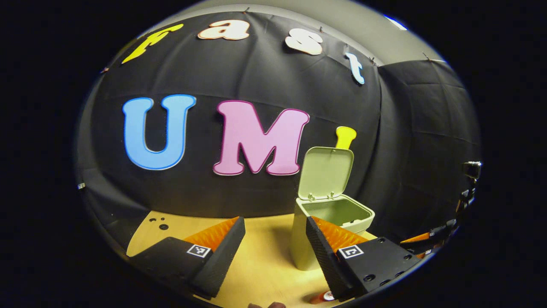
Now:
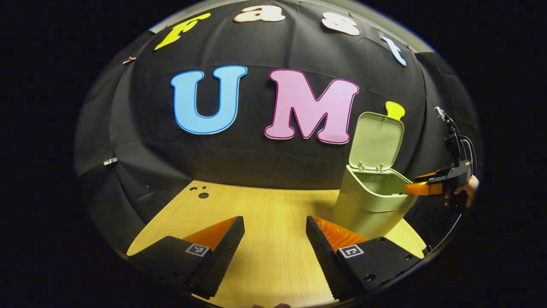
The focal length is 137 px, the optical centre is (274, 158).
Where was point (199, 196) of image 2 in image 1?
[159, 227]
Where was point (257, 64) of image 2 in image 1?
[207, 94]
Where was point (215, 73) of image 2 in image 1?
[164, 103]
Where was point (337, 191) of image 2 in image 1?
[293, 216]
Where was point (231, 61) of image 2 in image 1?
[180, 89]
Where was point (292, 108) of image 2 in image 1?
[240, 144]
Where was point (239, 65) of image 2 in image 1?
[188, 94]
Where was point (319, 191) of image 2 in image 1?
[275, 217]
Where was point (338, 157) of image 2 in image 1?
[289, 187]
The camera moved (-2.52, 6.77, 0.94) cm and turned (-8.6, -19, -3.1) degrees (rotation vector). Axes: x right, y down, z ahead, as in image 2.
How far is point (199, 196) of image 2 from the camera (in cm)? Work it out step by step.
In image 1: (159, 227)
Lens distortion: too large to triangulate
Estimated depth ≈ 58.3 cm
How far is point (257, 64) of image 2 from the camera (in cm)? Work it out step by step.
In image 1: (207, 94)
Lens distortion: too large to triangulate
Estimated depth ≈ 37.4 cm
